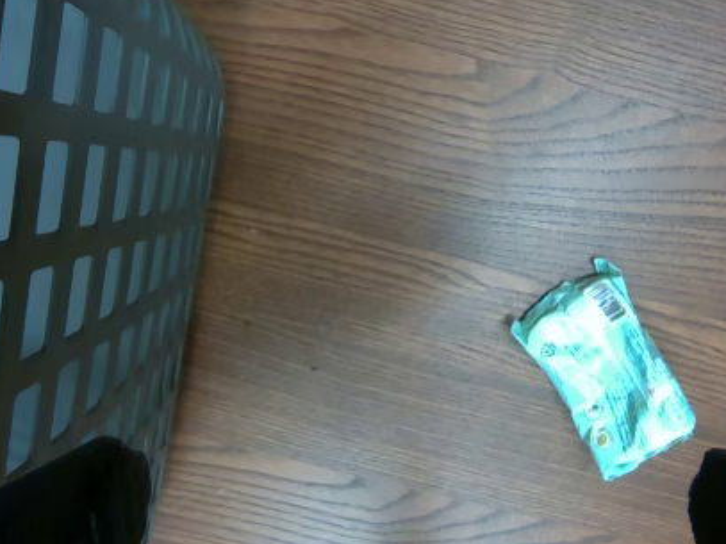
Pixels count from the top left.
Q: How far ahead, along the approach direction, is the teal foil packet at <580, 332> from the gripper fingers in cm? Leave out the unit.
A: 23.3
Q: Estimate the vertical offset, in the end effector's frame, from the end-effector axis to the grey lattice basket at <84, 157>. Use cm.
A: up by 2.7
Q: With 20 centimetres more along my pointing direction, would I still be short of the grey lattice basket at <84, 157>?
A: no
